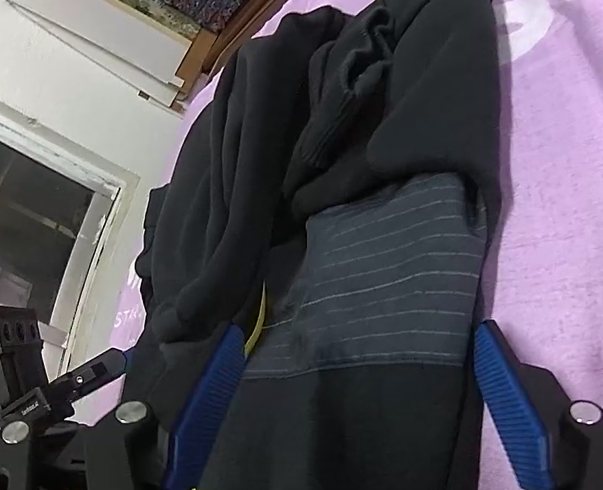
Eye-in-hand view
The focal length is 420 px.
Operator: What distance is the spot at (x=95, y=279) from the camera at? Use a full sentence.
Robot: The spot at (x=95, y=279) appears at a camera distance of 1232 mm.
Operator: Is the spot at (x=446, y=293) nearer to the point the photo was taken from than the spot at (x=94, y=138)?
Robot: yes
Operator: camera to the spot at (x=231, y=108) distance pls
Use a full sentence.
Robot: The picture puts the spot at (x=231, y=108) at a depth of 240 mm.
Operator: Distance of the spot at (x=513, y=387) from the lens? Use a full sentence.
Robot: Seen from the camera, the spot at (x=513, y=387) lies at a depth of 81 mm.
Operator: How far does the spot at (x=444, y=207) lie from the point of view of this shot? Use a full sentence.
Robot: The spot at (x=444, y=207) lies at roughly 132 mm from the camera.
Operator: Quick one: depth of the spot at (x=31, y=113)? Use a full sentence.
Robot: The camera sees the spot at (x=31, y=113) at a depth of 1147 mm.
